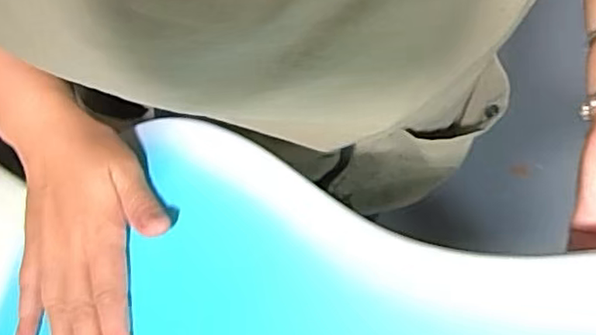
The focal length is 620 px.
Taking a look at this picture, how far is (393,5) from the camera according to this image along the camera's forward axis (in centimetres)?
18.9

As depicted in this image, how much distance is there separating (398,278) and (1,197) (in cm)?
30.8

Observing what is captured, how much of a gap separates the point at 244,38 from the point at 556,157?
1.229 meters

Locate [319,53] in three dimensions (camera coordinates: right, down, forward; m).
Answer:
(0.006, -0.039, 0.212)

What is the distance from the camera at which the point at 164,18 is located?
193 millimetres

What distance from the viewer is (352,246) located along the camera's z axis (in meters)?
0.304

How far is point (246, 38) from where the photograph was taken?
0.201 meters

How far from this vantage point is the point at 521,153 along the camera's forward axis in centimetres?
134.1

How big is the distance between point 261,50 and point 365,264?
134 millimetres

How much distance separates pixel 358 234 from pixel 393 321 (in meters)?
0.042

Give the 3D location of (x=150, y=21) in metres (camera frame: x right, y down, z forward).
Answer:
(-0.049, -0.048, 0.195)

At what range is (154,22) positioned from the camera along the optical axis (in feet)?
0.641

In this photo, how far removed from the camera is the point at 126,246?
1.115 ft

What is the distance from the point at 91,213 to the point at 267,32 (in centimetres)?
18.2

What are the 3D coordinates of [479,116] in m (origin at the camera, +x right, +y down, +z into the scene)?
(0.136, -0.040, 0.494)

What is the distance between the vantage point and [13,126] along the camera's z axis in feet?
1.129

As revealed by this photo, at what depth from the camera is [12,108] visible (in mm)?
343
